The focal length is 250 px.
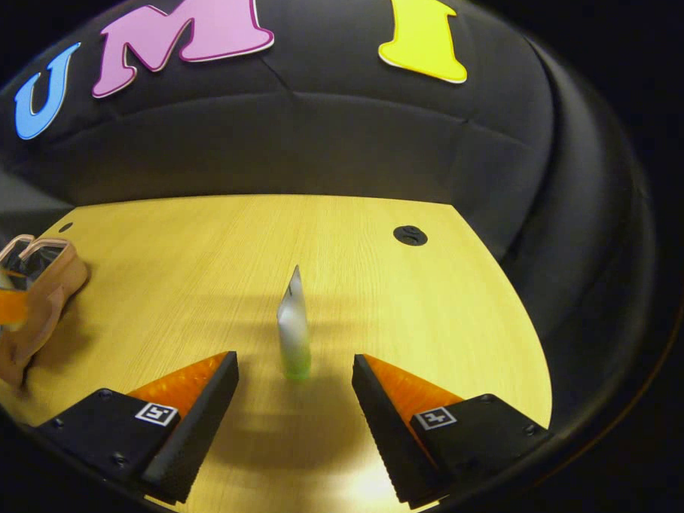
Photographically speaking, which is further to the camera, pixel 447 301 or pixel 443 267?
pixel 443 267

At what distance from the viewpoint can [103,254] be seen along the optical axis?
275 mm

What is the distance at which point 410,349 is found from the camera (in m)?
0.22

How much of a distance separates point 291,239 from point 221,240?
0.355 ft

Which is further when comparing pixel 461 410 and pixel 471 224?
pixel 471 224

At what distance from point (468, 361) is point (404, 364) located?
77 mm

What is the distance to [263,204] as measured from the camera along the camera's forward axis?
0.43m

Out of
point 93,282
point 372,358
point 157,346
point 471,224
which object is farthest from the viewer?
point 471,224

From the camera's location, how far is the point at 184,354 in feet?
0.60

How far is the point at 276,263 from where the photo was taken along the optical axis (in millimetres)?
304

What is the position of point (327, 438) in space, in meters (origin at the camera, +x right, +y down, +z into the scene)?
(-0.002, 0.166, 0.142)

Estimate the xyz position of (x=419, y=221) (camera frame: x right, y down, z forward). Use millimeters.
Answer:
(144, -70, 419)

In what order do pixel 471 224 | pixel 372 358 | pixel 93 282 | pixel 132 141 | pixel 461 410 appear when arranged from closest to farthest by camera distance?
1. pixel 461 410
2. pixel 372 358
3. pixel 93 282
4. pixel 132 141
5. pixel 471 224

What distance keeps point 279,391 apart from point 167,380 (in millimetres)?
113

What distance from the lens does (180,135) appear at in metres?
0.32

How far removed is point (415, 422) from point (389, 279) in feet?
0.77

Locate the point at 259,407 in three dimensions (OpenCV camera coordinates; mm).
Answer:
(-62, 146, 157)

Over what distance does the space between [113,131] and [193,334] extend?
496 mm

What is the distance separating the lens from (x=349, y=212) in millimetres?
422

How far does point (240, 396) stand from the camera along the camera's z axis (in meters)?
0.16

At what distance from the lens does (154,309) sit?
0.21 metres

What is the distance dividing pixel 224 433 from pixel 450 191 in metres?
0.56
